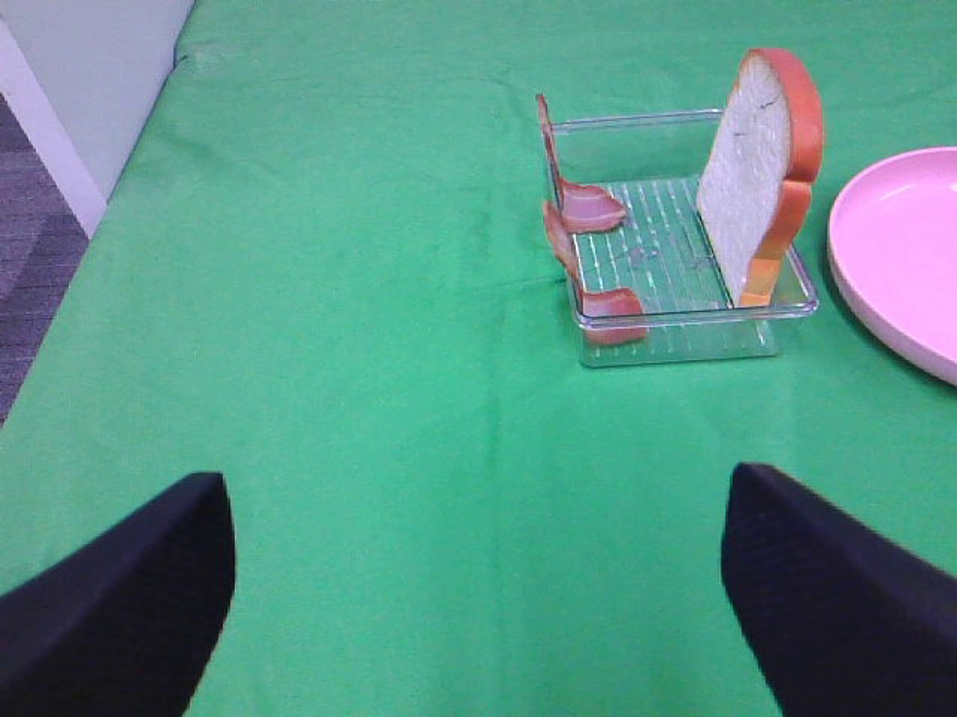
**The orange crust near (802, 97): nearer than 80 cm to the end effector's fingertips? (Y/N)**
Y.

